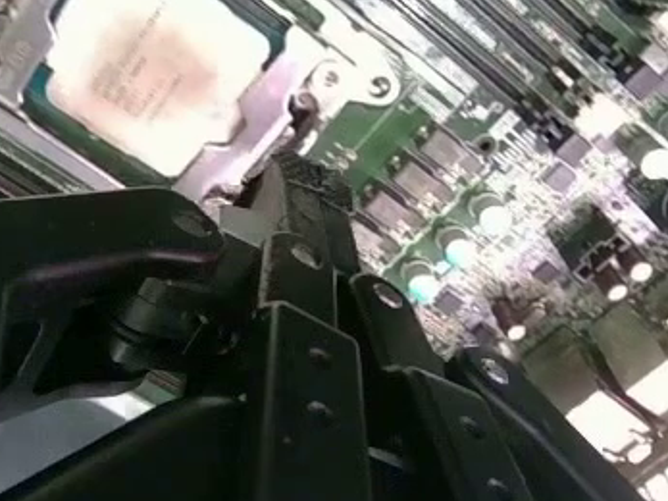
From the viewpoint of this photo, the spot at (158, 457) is 7.3 centimetres away.
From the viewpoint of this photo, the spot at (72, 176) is 19.2 centimetres away.
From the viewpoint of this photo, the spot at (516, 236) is 21.3 centimetres away.
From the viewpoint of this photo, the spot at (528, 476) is 10.6 centimetres away.
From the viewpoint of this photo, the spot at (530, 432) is 10.9 centimetres away.
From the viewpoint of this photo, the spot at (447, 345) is 23.1 centimetres away.
